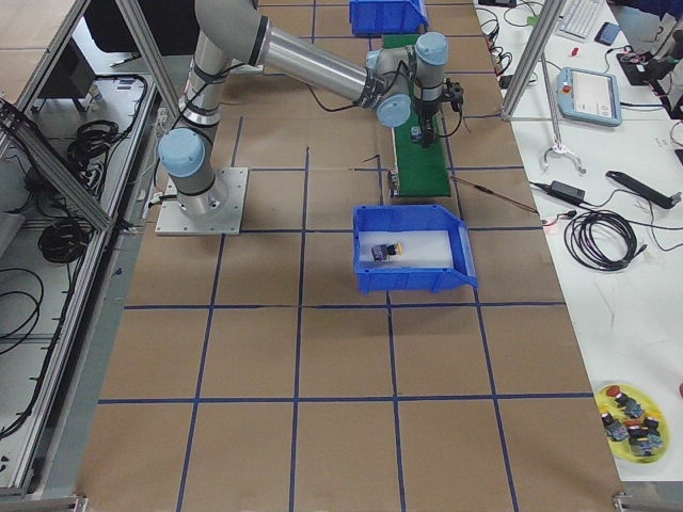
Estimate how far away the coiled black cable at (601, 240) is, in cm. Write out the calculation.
Opposite edges: (582, 214), (620, 267)
True size: about 20.1 cm
Size in the image = sqrt((620 - 582)^2 + (267 - 214)^2) = 65 px
Focal length: about 390 px
Distance from the camera = focal length * true size / size in the image = 390 * 20.1 / 65 = 120.6 cm
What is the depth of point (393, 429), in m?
0.911
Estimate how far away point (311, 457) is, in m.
0.886
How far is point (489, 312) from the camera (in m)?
1.050
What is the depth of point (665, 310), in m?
1.123
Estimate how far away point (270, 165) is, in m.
1.313
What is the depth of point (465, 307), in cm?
105.6
